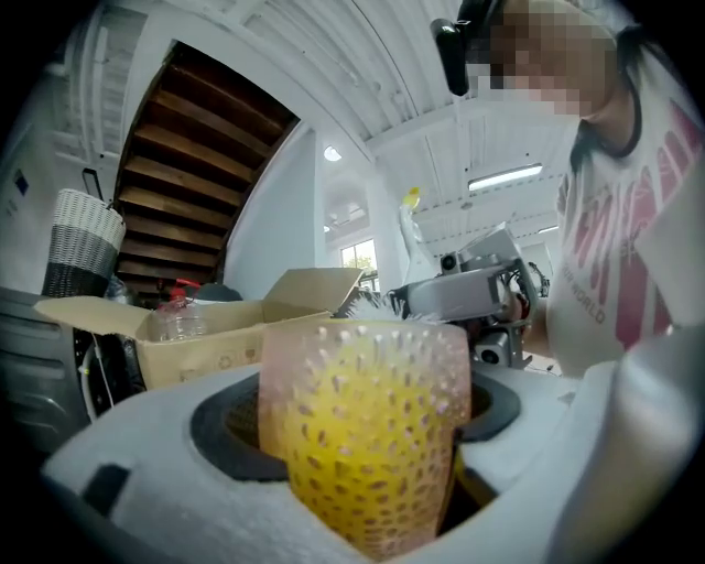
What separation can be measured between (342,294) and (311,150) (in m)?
1.272

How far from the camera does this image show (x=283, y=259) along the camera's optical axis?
110.2cm

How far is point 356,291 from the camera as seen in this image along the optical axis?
68.7 cm

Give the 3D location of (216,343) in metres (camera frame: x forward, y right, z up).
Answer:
(0.277, -0.296, -0.136)

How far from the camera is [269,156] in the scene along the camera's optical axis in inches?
48.60

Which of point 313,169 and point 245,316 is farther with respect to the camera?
point 313,169

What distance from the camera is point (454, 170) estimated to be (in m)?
1.938

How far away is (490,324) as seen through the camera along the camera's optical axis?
13.5cm

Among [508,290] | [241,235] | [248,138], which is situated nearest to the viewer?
[508,290]

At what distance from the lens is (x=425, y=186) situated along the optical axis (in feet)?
7.585

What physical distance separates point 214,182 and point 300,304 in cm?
159.3

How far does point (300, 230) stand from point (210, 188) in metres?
1.106

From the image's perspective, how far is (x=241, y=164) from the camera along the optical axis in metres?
1.193

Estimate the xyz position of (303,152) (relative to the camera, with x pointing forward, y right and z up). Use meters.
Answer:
(1.206, -0.461, 1.102)

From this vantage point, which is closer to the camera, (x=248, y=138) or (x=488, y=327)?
(x=488, y=327)

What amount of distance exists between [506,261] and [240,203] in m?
1.985

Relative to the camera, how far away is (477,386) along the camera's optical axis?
6.5 centimetres

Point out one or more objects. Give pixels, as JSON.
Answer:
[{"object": "ceiling", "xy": [364, 67]}, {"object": "yellow cup", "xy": [369, 442]}]
